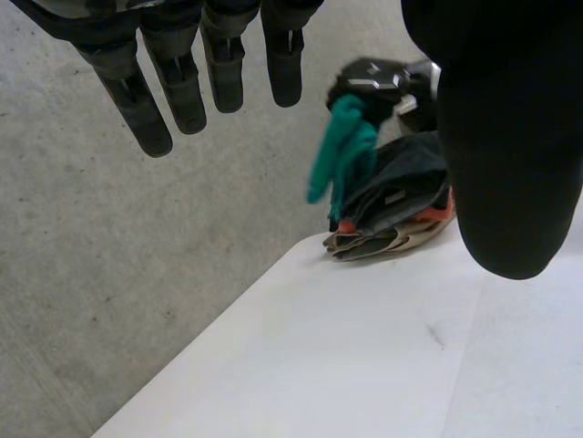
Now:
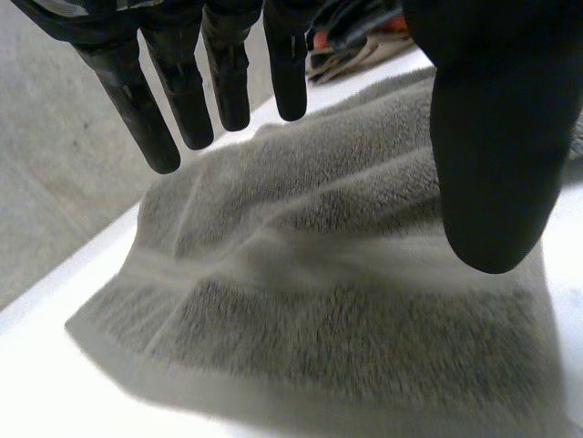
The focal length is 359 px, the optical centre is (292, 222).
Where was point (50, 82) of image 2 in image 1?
[78, 260]
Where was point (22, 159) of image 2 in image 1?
[34, 345]
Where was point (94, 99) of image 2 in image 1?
[118, 274]
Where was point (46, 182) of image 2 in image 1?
[54, 370]
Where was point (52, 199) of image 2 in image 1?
[58, 389]
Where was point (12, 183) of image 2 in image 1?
[17, 376]
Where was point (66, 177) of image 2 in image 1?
[78, 361]
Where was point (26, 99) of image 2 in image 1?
[52, 279]
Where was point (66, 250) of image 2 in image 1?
out of view
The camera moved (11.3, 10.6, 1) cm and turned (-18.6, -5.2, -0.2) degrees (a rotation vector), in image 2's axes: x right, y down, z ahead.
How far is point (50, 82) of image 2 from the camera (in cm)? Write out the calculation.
In image 1: (78, 260)
Lens distortion: small
Corrected for the turn = (78, 260) rotated by (18.6, 5.2, 0.2) degrees = (117, 142)
Shift in x = 117 - 50 = 67 px
Pixels from centre = 117 - 292 = -175 px
Depth = (focal length × move right - pixels from centre × move ahead) / shift = (359 × 11.3 - (-175) × 1) / 67 = (4056.7 - (-175)) / 67 = 4231.7 / 67 = 63.2 cm
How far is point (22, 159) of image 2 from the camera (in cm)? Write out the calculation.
In image 1: (34, 345)
Lens distortion: small
Corrected for the turn = (34, 345) rotated by (18.6, 5.2, 0.2) degrees = (92, 220)
Shift in x = 92 - 22 = 70 px
Pixels from centre = 92 - 292 = -200 px
Depth = (focal length × move right - pixels from centre × move ahead) / shift = (359 × 11.3 - (-200) × 1) / 70 = (4056.7 - (-200)) / 70 = 4256.7 / 70 = 60.8 cm
